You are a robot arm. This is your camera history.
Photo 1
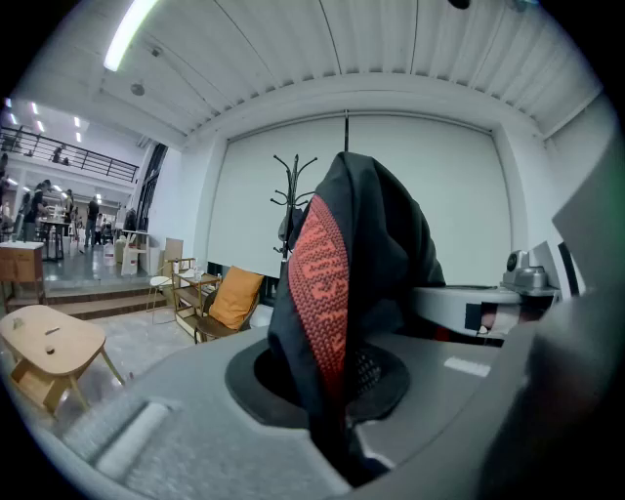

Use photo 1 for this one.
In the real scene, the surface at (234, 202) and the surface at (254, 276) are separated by 1.03 m, point to point.
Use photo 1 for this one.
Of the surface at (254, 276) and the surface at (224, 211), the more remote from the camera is the surface at (224, 211).
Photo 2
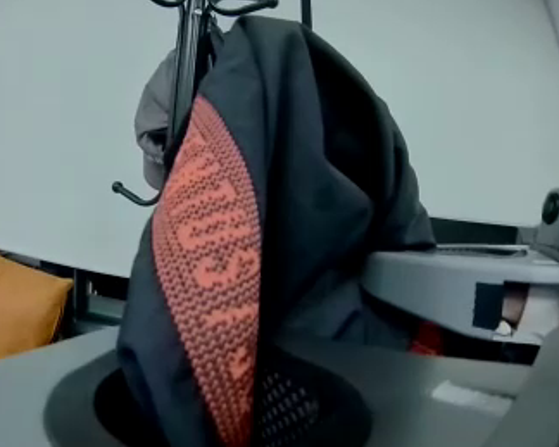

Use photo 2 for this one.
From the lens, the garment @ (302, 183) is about 0.10 m away.
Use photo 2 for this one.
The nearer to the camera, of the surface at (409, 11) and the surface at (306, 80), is the surface at (306, 80).
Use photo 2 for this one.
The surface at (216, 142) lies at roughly 0.08 m from the camera.
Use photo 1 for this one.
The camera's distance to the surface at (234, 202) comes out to 1.67 m.
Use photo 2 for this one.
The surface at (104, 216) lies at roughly 0.68 m from the camera.
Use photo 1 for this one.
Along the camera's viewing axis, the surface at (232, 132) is 1.67 m out.
